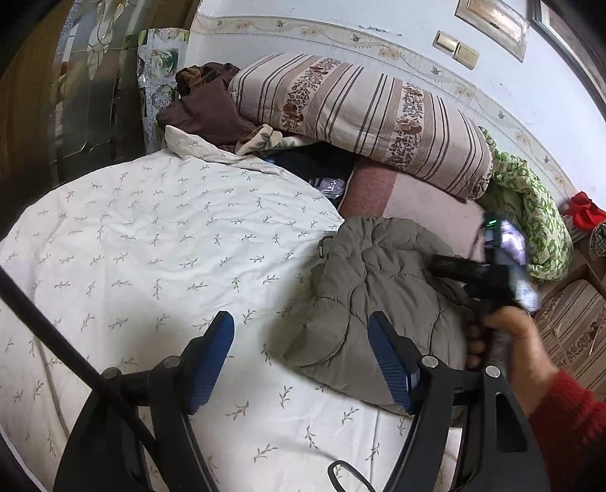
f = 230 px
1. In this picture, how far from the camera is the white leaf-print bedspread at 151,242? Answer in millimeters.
The depth is 292 mm.
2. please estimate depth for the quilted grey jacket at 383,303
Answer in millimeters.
Roughly 227 mm from the viewpoint.
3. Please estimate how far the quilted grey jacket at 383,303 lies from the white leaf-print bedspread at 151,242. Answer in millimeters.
I get 319 mm.
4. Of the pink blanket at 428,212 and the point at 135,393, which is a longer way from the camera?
It's the pink blanket at 428,212.
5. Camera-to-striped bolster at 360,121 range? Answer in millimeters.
Somewhere near 474 mm.
